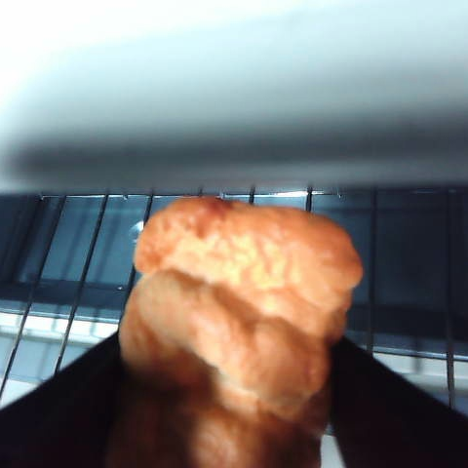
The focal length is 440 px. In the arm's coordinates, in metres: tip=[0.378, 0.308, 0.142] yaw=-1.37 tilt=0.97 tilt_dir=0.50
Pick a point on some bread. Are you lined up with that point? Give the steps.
Bread: pixel (235, 317)
Where the gripper would land if lowered straight down: (225, 338)
Offset right in the picture ≈ 0.016 m
Offset up in the picture ≈ -0.007 m (as if seen from straight overhead; perspective puts the point's pixel above the landing spot)
Picture right, in the arm's axes = (cos(yaw), sin(yaw)) = (cos(-1.37), sin(-1.37)) = (0.199, -0.980)
Picture up, in the arm's axes = (-sin(yaw), cos(yaw)) = (0.980, 0.199)
Move = offset right × picture right + offset up × picture up = 0.016 × (0.199, -0.980) + (-0.007) × (0.980, 0.199) = (-0.004, -0.017) m
Goal = tip + move = (0.378, 0.308) + (-0.004, -0.017) = (0.374, 0.291) m
Length of the move = √((-0.004)² + (-0.017)²) = 0.017 m
Lined up (within 0.02 m)? 0.017 < 0.02, so yes
